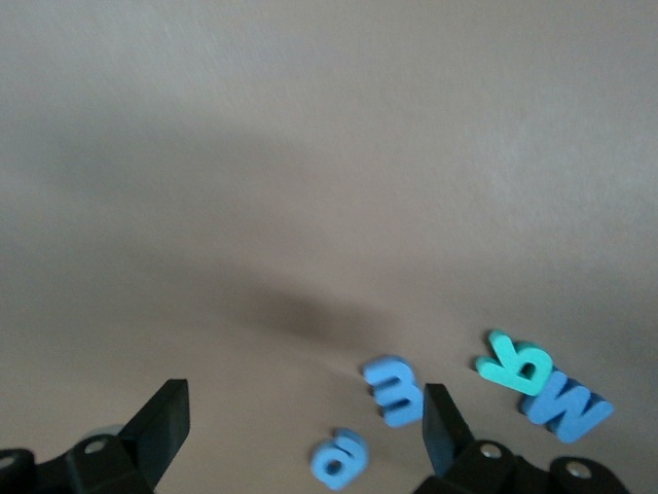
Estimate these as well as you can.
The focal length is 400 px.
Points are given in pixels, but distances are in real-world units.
Q1. What is the Euclidean distance between the spot at column 115, row 239 and the spot at column 498, row 82? Roughly is fine. Tell me briefly.
A1. Around 21 cm.

Q2. How far is the spot at column 498, row 82 from where the picture was taken? Roughly is fine. Tell me briefly.
A2. Close to 18 cm.

Q3. The spot at column 81, row 348 vs the spot at column 264, row 97: is the first one nearer the camera?
A3. no

Q4. what depth is the spot at column 115, row 239 at
Roughly is fine. Use a full sentence.
A4. The camera is 21 cm from the spot at column 115, row 239.

Q5. Camera distance of the spot at column 111, row 240? Roughly is fine. Tell me briefly.
A5. It's 21 cm away.

Q6. Checking: how far is the spot at column 440, row 357 from my camera right now? Roughly is fine. Tell me briefly.
A6. It's 21 cm away.

Q7. The spot at column 111, row 240 to the spot at column 81, row 348, how far? Roughly is fine. Tell me briefly.
A7. Close to 7 cm.

